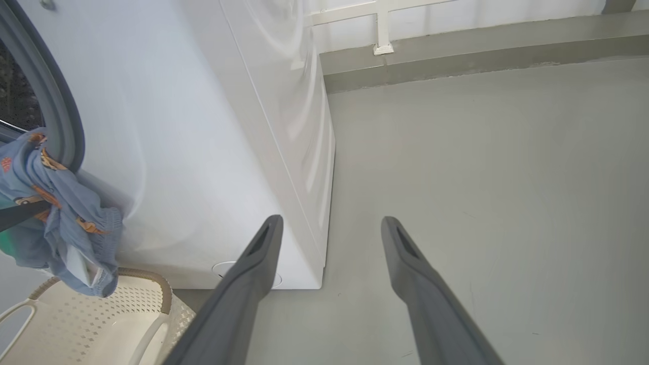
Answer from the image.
Q: Does the camera see the basket at <92, 314> at a greater distance than the hanging clothes at <56, 213>?
A: yes
Q: The raised kerb at <456, 56> is how far from the camera, in millimetres? A rough figure will do. Just the number.
A: 770
Q: depth of the grey rubber door seal at <61, 111>
I need it in millimetres. A rough figure will do. Just the number.
A: 197
Q: Quick one: how much further out is the surface at <497, 138> than the surface at <67, 16>, in millimetres? A rough figure will do. Just the number.
A: 407
